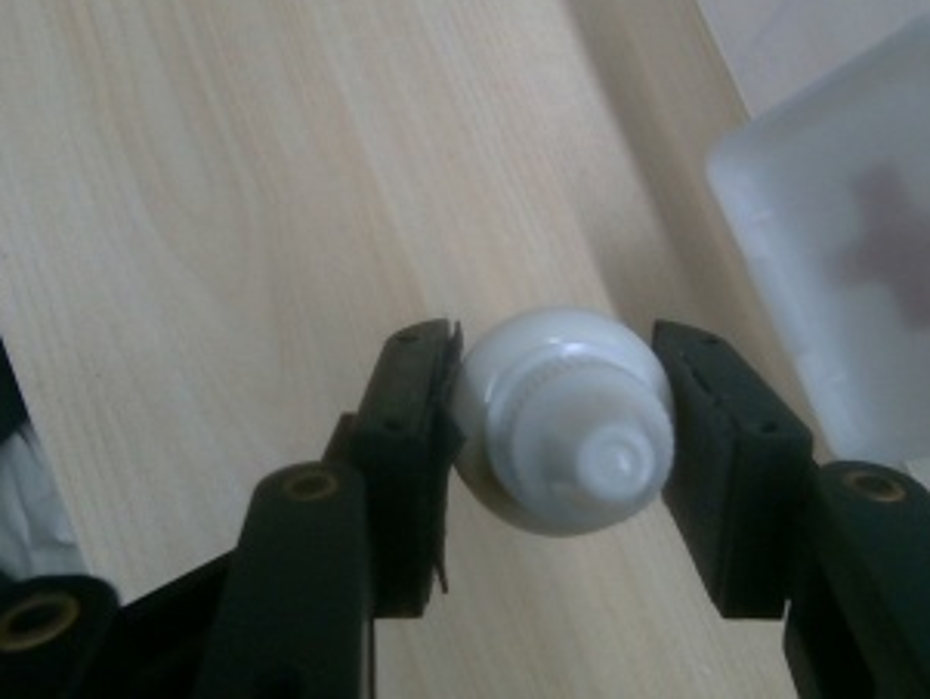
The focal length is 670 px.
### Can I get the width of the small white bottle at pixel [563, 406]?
2.7 cm

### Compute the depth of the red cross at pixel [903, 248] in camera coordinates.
11.9 cm

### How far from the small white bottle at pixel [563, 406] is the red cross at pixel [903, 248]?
8.0 cm

